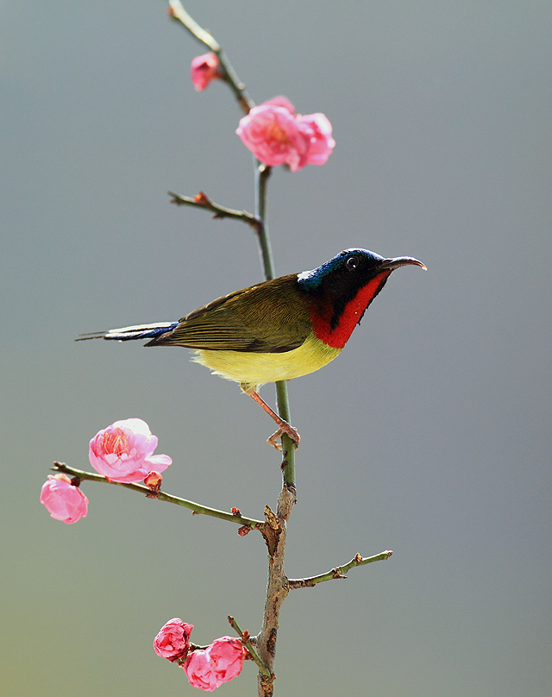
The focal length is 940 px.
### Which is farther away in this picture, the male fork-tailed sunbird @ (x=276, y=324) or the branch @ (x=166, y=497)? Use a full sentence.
Measured from the camera, the farther of the male fork-tailed sunbird @ (x=276, y=324) and the branch @ (x=166, y=497) is the male fork-tailed sunbird.

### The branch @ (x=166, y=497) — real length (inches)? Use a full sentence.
The estimated length of the branch @ (x=166, y=497) is 2.1 inches.

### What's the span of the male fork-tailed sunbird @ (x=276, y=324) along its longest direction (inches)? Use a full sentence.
The real-world length of the male fork-tailed sunbird @ (x=276, y=324) comes to approximately 4.0 inches.

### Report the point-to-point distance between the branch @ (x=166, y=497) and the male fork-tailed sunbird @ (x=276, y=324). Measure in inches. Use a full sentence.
The segment joining the branch @ (x=166, y=497) and the male fork-tailed sunbird @ (x=276, y=324) has a length of 2.6 inches.

